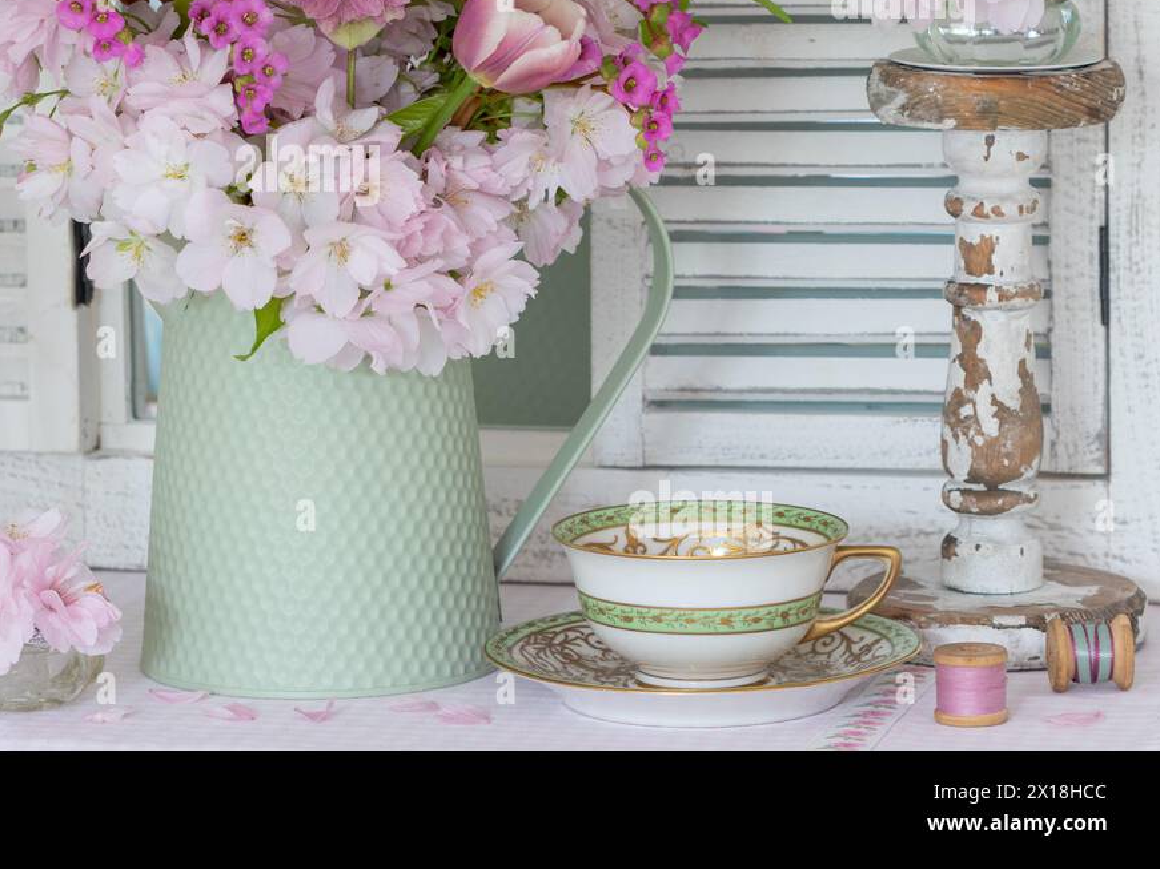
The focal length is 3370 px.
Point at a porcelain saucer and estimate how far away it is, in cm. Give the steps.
Pixel: (713, 707)
Edges: (488, 658), (914, 655)
Size in pixels = √((914 - 488)² + (658 - 655)²) = 426 px
Physical size ≈ 13.8 cm
Depth = focal length × physical size / size in pixels = 3370 × 13.8 / 426 = 109.2 cm
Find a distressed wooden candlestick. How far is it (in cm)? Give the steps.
Pixel: (995, 357)
Edges: (990, 72), (1016, 668)
Size in pixels = √((1016 - 990)² + (668 - 72)²) = 597 px
Physical size ≈ 20.3 cm
Depth = focal length × physical size / size in pixels = 3370 × 20.3 / 597 = 114.6 cm
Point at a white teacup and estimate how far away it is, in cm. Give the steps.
Pixel: (710, 586)
Edges: (574, 582), (894, 582)
Size in pixels = 894 - 574 = 320 px
Physical size ≈ 10.2 cm
Depth = focal length × physical size / size in pixels = 3370 × 10.2 / 320 = 107.4 cm
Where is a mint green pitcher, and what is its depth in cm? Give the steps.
Pixel: (332, 511)
Edges: (145, 599), (665, 314)
Size in pixels = √((665 - 145)² + (599 - 314)²) = 593 px
Physical size ≈ 19.6 cm
Depth = focal length × physical size / size in pixels = 3370 × 19.6 / 593 = 111.4 cm
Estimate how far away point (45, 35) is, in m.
1.07
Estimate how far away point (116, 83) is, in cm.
108.5
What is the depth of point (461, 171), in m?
1.08
